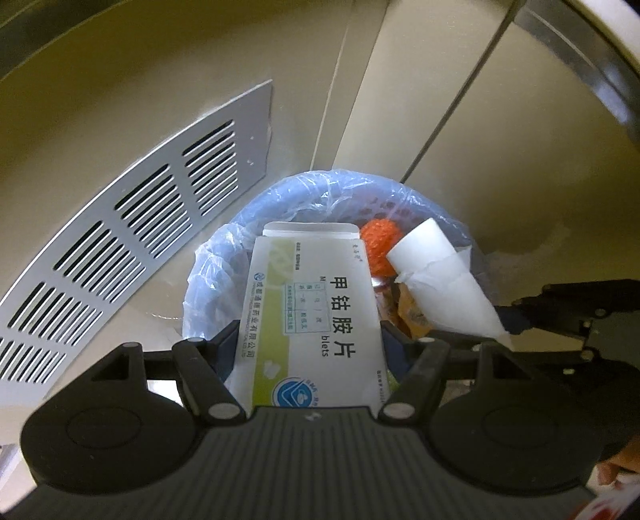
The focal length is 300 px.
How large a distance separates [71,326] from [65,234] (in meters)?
0.062

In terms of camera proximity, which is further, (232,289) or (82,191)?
(232,289)

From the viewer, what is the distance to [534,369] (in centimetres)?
6.5

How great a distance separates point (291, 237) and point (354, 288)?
5.3 centimetres

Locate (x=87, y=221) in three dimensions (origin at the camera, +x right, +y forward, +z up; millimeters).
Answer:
(-86, 90, 12)

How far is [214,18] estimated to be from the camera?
7.3 cm

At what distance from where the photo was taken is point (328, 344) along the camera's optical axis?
130 millimetres

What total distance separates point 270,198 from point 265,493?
194 mm

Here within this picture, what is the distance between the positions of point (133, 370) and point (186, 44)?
103mm

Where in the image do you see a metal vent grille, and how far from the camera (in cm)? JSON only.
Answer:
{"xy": [120, 248], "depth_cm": 11.8}

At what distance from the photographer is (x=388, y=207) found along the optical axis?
0.252 m

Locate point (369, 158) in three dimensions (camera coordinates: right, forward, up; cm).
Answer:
(5.2, 26.5, 8.7)

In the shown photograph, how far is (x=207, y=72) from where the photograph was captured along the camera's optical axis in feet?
0.302

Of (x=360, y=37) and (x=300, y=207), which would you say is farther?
(x=300, y=207)

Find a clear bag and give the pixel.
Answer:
(224,248)

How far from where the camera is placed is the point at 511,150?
162 millimetres

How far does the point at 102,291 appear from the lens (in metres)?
0.124

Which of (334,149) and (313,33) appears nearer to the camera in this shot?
(313,33)

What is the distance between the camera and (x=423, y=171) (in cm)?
23.4

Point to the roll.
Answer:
(436, 276)
